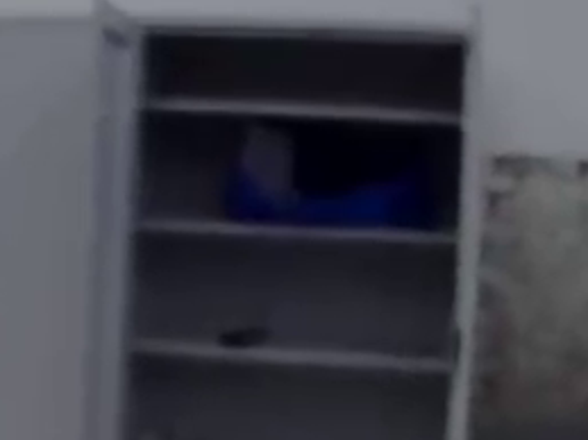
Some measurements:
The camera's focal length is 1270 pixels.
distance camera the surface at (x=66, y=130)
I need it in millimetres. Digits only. 3719
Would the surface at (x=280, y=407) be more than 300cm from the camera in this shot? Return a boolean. true
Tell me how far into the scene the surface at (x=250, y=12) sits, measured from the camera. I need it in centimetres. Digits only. 399
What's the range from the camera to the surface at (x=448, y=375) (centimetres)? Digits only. 386
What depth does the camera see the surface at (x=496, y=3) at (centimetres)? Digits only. 394
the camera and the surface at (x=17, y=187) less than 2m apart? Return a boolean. false
